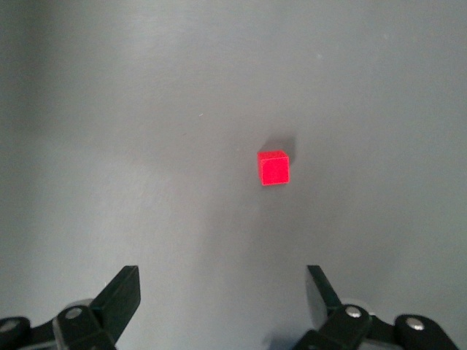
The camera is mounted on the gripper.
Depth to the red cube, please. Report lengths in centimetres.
35cm

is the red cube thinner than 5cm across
Yes

